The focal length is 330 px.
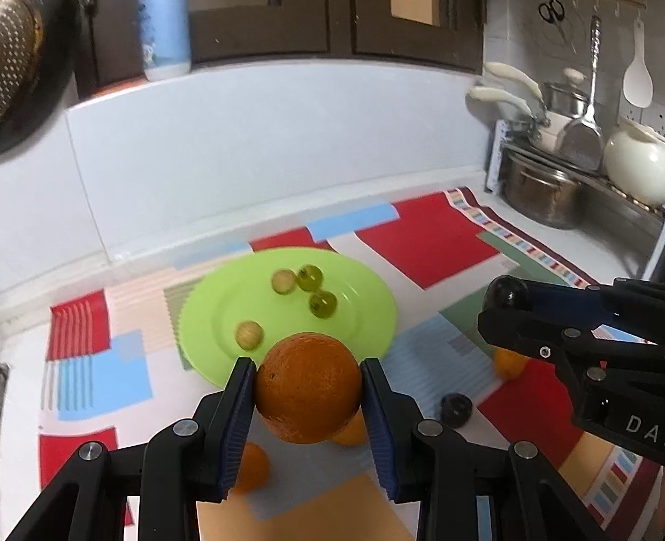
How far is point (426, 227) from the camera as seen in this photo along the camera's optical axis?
0.50m

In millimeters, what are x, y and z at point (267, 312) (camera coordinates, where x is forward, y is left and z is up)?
(339, 68, -44)

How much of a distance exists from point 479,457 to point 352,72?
0.46m

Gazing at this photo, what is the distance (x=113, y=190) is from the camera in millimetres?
316

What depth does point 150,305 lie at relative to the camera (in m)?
0.35

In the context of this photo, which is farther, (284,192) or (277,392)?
(284,192)

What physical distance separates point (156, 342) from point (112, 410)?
0.09 metres

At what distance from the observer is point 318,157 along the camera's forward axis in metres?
0.44

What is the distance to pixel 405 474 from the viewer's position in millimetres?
64

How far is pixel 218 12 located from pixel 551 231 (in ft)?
2.17

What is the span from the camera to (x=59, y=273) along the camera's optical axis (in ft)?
1.03

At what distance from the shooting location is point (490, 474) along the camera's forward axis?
6.2cm

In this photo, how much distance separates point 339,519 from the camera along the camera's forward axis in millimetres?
176

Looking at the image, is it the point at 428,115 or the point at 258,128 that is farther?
the point at 428,115

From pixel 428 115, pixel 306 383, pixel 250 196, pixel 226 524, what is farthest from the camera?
pixel 428 115

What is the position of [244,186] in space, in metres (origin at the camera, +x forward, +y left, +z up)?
(0.409, 0.114, 0.111)

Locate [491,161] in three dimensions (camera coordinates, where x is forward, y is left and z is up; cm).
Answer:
(60.7, -33.6, 22.9)

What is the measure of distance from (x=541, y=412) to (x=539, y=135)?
1.688 ft

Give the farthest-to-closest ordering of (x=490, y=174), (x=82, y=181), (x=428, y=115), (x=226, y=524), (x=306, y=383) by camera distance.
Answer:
(x=490, y=174) > (x=428, y=115) > (x=82, y=181) > (x=226, y=524) > (x=306, y=383)

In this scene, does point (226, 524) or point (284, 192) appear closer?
point (226, 524)

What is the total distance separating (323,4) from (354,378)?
513mm

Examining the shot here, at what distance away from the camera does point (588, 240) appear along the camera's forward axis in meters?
0.51

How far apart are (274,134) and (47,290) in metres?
0.36
